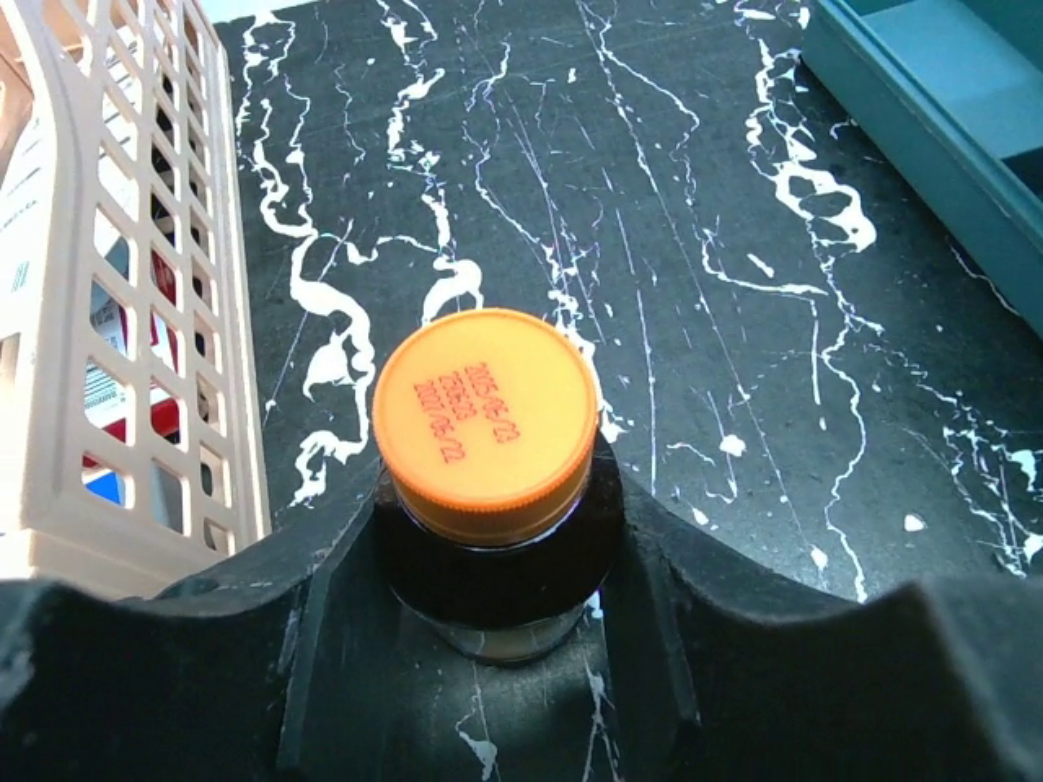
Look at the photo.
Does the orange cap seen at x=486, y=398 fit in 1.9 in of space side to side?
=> Yes
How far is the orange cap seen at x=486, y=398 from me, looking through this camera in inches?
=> 3.1
